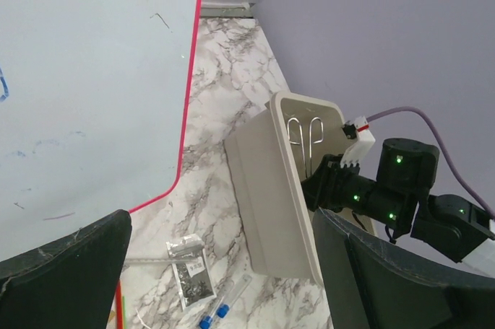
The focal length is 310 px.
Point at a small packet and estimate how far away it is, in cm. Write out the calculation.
Location: (185, 248)
Edges: (183, 237), (199, 301)
Apparent size = sqrt((199 - 183)**2 + (301 - 237)**2) = 66 px
Actual size ~ 9.2 cm
Depth = focal length * actual size / apparent size = 310 * 9.2 / 66 = 43.2 cm
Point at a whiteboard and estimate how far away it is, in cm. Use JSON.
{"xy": [60, 73], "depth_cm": 23.0}
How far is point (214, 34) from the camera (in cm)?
62.4
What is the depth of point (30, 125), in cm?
23.2
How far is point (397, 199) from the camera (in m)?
0.438
